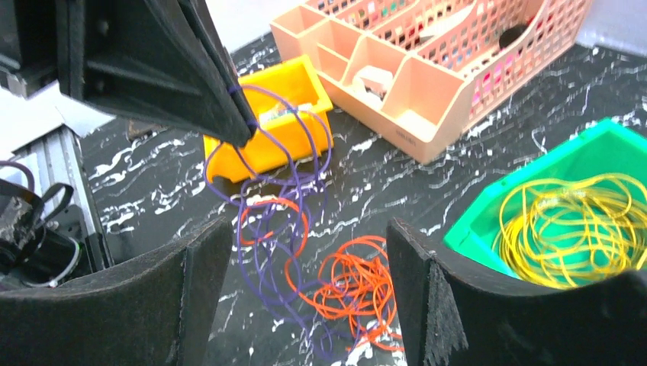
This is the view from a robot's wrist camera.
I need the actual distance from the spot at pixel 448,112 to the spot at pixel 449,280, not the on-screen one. 32 centimetres
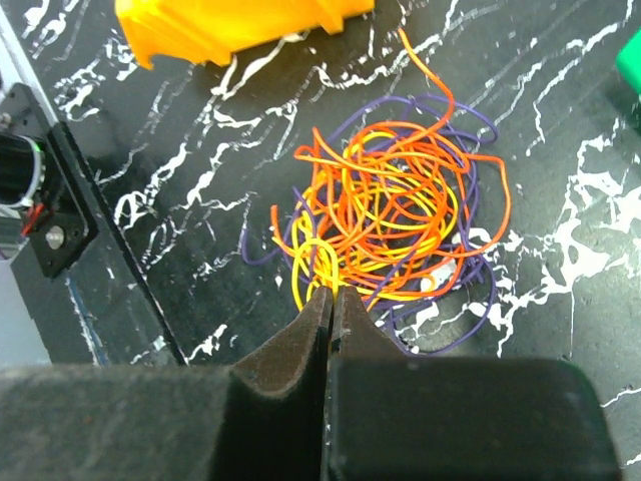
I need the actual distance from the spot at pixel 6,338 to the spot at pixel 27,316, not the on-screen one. 4 centimetres
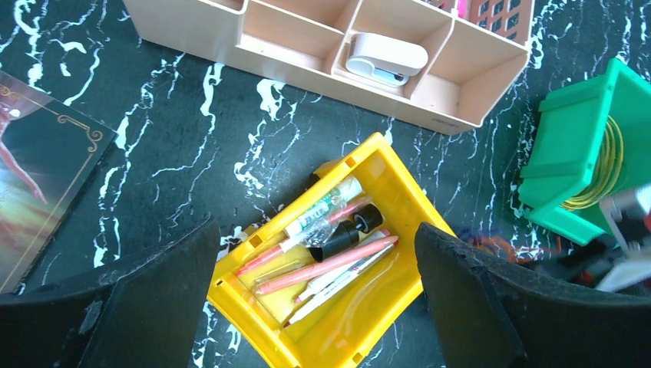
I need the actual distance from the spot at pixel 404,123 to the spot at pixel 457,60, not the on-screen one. 8 centimetres
